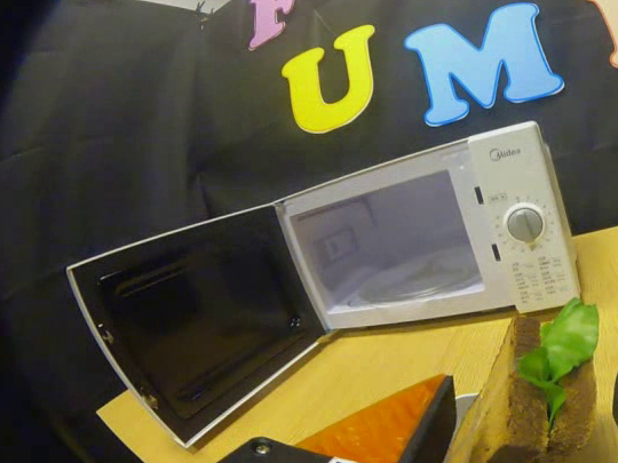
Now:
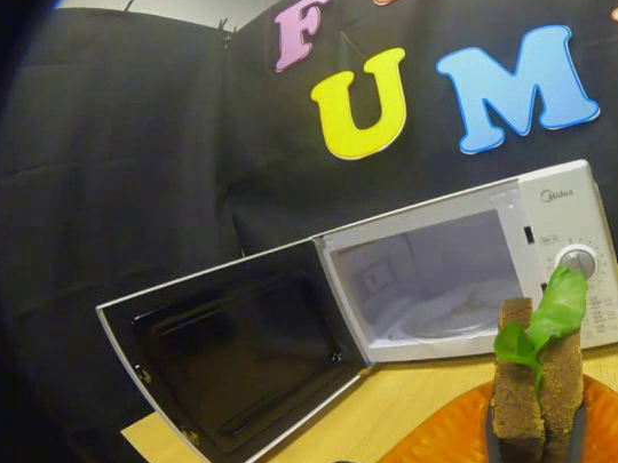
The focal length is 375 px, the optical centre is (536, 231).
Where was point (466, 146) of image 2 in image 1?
[431, 119]
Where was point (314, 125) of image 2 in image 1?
[283, 100]
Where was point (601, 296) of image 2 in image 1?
[549, 256]
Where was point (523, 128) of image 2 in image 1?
[488, 101]
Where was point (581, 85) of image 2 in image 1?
[547, 60]
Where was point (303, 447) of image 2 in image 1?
[260, 413]
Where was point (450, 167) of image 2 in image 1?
[414, 139]
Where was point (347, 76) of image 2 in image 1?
[317, 52]
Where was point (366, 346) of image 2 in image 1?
[325, 312]
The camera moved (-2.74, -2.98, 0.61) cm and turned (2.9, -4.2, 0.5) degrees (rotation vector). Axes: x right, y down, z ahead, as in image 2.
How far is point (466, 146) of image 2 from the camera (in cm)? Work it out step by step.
In image 1: (431, 119)
Lens distortion: too large to triangulate
Depth by eye: about 86.7 cm
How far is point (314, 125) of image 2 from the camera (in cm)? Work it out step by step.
In image 1: (283, 100)
Lens distortion: too large to triangulate
Depth by eye: about 91.4 cm
